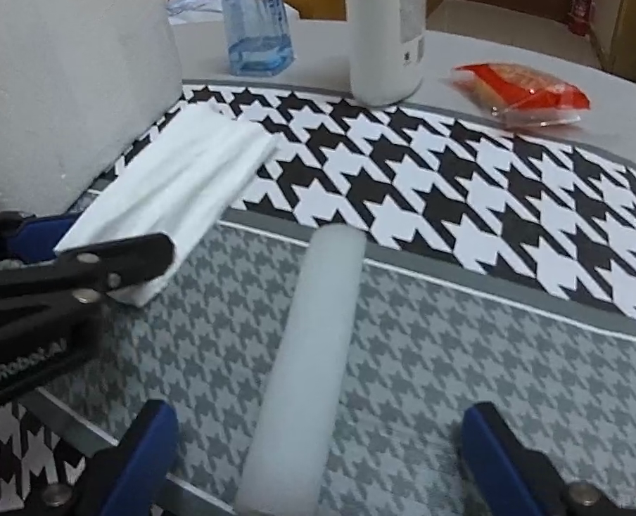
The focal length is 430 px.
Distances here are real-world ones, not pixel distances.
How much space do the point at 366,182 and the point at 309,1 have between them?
4.152 ft

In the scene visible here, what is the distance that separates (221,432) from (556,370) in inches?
4.51

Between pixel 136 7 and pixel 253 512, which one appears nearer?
pixel 253 512

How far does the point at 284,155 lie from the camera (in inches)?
8.78

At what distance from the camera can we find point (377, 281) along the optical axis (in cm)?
16.2

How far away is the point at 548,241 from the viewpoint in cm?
16.9

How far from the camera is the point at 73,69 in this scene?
7.20 inches

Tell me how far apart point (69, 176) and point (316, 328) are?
16.5 cm

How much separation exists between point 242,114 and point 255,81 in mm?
52

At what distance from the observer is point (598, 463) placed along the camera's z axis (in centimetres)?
10.5

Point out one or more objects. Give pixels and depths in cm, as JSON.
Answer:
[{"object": "houndstooth mat", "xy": [565, 346], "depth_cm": 13.5}, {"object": "white foam cylinder", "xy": [312, 360], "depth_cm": 12.9}]

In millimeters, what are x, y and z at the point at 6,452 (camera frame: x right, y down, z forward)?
(-119, 71, 120)

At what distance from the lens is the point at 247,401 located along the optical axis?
0.133m

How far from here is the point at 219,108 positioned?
26.9cm

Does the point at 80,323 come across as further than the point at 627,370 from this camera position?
No

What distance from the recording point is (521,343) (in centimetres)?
13.8

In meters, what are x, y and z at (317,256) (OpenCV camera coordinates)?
(0.000, 0.000, 0.159)

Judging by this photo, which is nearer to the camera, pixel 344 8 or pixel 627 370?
pixel 627 370
